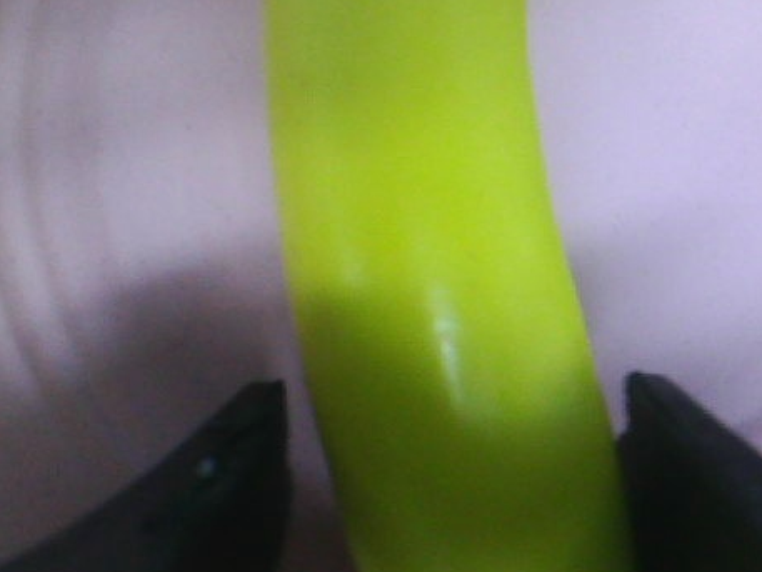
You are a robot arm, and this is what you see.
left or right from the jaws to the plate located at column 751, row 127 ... right
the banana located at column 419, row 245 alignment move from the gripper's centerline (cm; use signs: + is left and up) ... +0, +4
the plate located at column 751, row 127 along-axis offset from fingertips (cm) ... 5
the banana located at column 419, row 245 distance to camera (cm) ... 9
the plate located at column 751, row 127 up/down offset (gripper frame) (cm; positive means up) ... +4
